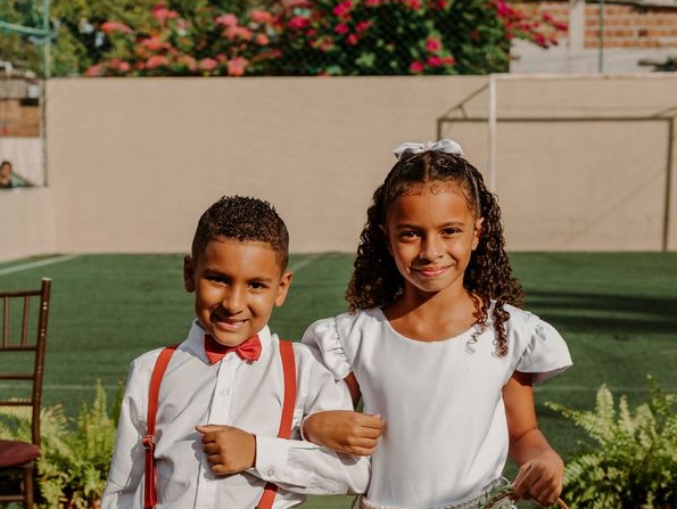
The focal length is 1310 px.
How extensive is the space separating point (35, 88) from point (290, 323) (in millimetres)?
7949

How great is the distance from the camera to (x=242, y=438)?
2380 millimetres

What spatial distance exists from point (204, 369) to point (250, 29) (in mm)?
15838

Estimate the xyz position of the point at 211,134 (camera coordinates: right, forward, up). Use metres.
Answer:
(-1.61, 16.53, 1.51)

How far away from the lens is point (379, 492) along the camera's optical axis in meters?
2.55

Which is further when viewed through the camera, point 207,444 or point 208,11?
point 208,11

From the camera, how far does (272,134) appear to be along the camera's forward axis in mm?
16449

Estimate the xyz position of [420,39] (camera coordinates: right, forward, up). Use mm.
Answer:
(1046, 16696, 2746)

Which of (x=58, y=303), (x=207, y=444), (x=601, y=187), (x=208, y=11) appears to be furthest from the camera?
(x=208, y=11)

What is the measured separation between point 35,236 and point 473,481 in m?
14.1

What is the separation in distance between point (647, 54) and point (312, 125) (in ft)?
17.4

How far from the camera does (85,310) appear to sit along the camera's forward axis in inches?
428

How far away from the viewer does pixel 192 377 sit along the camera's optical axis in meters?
2.46

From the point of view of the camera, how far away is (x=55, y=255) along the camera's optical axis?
16095mm

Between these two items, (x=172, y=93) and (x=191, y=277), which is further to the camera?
(x=172, y=93)

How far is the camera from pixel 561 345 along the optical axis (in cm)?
259

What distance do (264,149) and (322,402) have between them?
555 inches

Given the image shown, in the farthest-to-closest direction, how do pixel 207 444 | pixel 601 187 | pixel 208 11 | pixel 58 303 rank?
pixel 208 11 → pixel 601 187 → pixel 58 303 → pixel 207 444

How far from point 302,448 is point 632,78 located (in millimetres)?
14430

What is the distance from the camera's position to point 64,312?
10720 mm

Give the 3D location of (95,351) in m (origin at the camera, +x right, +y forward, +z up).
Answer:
(-1.64, 8.83, -0.65)

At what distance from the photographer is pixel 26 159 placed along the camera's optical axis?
53.3 ft
